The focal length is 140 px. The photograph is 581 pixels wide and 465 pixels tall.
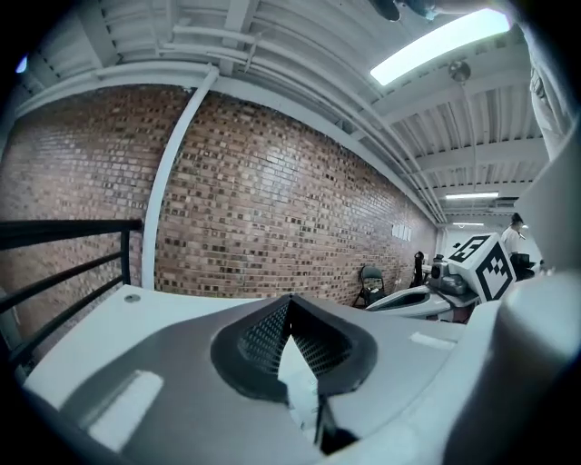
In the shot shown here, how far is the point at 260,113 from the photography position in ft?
3.82

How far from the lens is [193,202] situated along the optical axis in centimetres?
98.8

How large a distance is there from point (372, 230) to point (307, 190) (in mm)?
1345

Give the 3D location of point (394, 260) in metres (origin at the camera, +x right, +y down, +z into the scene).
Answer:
(2.170, 0.621, 2.489)

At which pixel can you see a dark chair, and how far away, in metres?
(370, 282), 2.133 metres

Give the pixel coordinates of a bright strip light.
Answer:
(435, 41)

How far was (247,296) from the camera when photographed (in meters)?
1.23

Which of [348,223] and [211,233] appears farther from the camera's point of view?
[348,223]

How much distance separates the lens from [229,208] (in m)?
1.12

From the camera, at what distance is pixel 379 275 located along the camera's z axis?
192.0 cm

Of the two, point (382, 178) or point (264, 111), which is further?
point (382, 178)

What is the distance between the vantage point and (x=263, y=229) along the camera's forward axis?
4.165ft

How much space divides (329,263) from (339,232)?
420mm

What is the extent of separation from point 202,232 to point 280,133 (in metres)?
1.26

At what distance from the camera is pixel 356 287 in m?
1.94

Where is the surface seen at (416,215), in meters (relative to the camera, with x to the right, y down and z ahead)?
(3.473, -0.428, 3.062)

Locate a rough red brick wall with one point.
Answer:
(271,200)

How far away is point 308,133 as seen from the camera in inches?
56.02

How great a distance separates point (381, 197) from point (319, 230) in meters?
1.51

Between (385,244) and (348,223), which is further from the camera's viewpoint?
(385,244)
